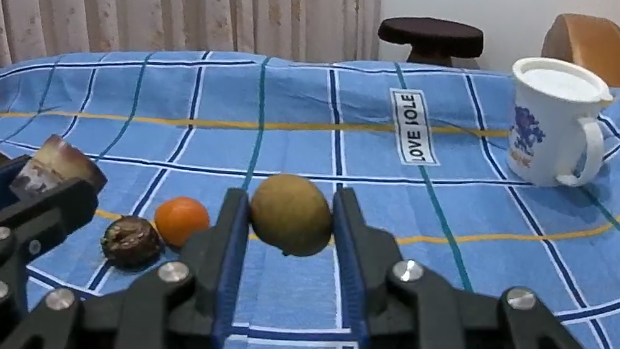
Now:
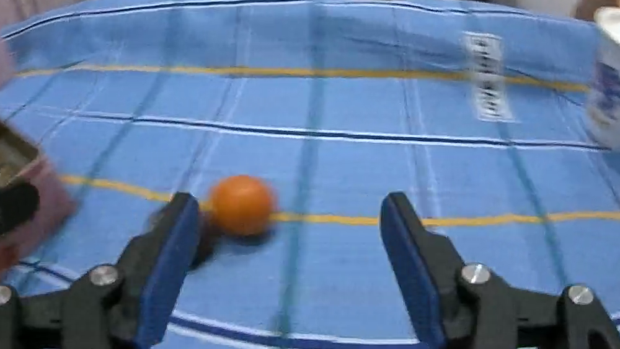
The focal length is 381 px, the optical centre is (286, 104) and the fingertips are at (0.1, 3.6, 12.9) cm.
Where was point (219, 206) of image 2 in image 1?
[162, 219]
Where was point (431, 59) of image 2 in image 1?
[360, 113]
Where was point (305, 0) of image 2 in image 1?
[254, 64]
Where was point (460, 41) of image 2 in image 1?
[388, 97]
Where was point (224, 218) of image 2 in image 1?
[166, 229]
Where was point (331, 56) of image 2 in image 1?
[271, 111]
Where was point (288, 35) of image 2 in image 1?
[235, 93]
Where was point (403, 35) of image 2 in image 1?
[336, 93]
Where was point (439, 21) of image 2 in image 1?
[370, 80]
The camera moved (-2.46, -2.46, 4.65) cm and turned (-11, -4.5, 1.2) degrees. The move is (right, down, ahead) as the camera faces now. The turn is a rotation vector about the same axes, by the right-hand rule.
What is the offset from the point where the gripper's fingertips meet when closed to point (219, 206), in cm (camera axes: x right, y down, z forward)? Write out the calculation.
Match in image 1: (162, 219)
Lens distortion: too large to triangulate
Depth by eye: about 19.7 cm
Right of the camera: about -3.6 cm
Down from the camera: about 5.4 cm
From the fingertips = (right, down, depth) - fingertips = (-3.6, 5.4, 19.7) - (0.1, 3.6, 12.9) = (-3.7, 1.8, 6.8) cm
Would closing now pinch that exact spot? no
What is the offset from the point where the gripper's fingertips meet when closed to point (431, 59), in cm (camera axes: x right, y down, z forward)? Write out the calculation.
Match in image 1: (360, 113)
Lens distortion: too large to triangulate
Depth by eye: about 31.8 cm
Right of the camera: about 12.8 cm
Down from the camera: about -4.0 cm
From the fingertips = (right, down, depth) - fingertips = (12.8, -4.0, 31.8) - (0.1, 3.6, 12.9) = (12.7, -7.6, 18.9) cm
Would closing now pinch that exact spot? no
